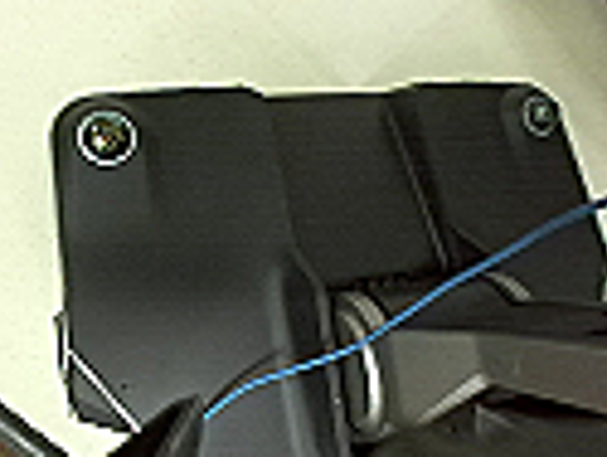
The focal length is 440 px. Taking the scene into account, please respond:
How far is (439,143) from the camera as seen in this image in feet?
1.790

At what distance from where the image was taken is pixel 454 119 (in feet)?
1.846

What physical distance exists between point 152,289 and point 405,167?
1.114ft

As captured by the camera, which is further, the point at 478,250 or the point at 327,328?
the point at 478,250

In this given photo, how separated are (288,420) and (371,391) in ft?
0.291

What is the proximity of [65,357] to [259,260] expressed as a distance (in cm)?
19.3

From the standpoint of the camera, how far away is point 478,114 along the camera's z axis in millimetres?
577

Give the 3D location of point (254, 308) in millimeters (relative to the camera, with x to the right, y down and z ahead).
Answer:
(-47, 76, 416)

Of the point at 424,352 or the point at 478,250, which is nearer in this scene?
the point at 424,352

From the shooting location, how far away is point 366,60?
33.72 inches

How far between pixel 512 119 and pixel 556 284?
214mm

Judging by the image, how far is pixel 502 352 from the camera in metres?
0.281

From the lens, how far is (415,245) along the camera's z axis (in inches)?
20.87

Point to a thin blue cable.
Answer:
(439, 289)

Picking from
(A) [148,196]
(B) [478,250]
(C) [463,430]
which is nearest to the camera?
(C) [463,430]

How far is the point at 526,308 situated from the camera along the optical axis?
35.3 centimetres

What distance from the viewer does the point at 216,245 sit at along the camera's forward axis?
424mm

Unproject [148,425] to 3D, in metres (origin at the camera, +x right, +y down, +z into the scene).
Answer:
(-0.041, 0.052, 0.114)
